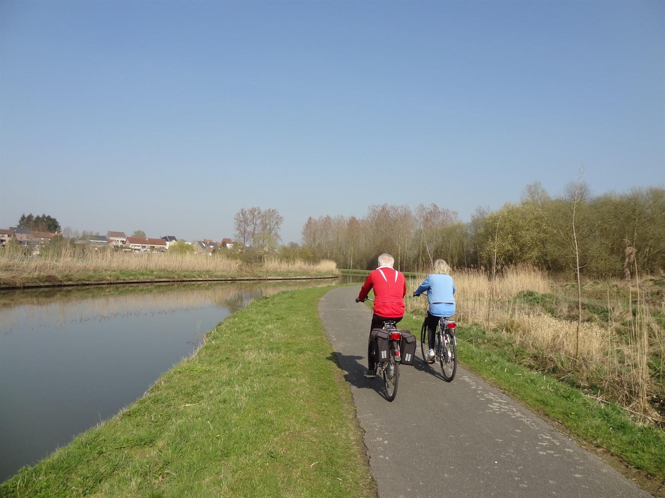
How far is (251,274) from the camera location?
136 ft

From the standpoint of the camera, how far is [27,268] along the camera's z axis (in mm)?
24578

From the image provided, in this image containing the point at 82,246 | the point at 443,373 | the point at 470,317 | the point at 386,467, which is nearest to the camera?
the point at 386,467

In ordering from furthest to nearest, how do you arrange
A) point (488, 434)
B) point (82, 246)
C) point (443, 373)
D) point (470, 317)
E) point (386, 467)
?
point (82, 246) > point (470, 317) > point (443, 373) > point (488, 434) > point (386, 467)

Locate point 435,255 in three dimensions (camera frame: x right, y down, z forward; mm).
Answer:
(10644, 621, 41281)

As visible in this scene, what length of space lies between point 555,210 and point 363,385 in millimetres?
32490

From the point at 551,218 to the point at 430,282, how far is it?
30.4 m

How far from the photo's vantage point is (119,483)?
3.87 meters

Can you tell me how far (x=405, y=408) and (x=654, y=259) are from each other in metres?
28.7

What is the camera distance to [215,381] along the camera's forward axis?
7094mm

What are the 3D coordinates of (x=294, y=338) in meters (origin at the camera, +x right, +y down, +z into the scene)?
(-0.97, 2.32, 10.33)

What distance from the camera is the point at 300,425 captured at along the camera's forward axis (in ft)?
16.1

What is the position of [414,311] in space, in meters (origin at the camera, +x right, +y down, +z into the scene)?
(3.11, 2.37, 15.25)

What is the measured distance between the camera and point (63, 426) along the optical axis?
6371mm

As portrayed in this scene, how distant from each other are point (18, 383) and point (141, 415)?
166 inches

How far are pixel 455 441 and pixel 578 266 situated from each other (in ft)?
15.6

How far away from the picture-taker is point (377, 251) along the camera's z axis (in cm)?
6378

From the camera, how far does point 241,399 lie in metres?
5.86

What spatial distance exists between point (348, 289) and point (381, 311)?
22.6 meters

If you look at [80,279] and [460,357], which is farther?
[80,279]

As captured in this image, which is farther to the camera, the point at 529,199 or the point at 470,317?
the point at 529,199

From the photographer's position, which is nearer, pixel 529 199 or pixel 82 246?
pixel 82 246

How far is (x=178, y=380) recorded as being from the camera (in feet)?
24.6
